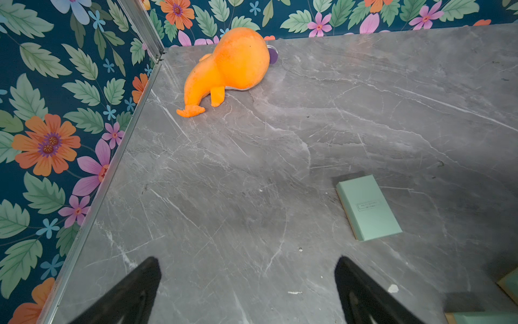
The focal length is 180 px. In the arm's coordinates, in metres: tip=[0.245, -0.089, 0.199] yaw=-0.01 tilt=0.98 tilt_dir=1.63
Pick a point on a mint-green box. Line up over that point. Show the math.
Mint-green box: pixel (369, 214)
Going straight down, the gripper lands at: (264, 269)
Error right in the picture ≈ 0.152 m
Error up in the picture ≈ 0.064 m
Picture right, in the arm's axes = (cos(yaw), sin(yaw)) = (cos(-0.01), sin(-0.01)) = (1.000, -0.010)
Picture up, in the arm's axes = (-sin(yaw), cos(yaw)) = (0.010, 1.000)
Move = error right * picture right + error up * picture up = 0.152 * (1.000, -0.010) + 0.064 * (0.010, 1.000) = (0.153, 0.062) m
Target = tip + move = (0.245, -0.089) + (0.153, 0.062) = (0.398, -0.027) m
Distance to move = sqrt(0.153^2 + 0.062^2) = 0.165 m
Lined up before the move (within 0.02 m)? 0.165 >= 0.02, so no
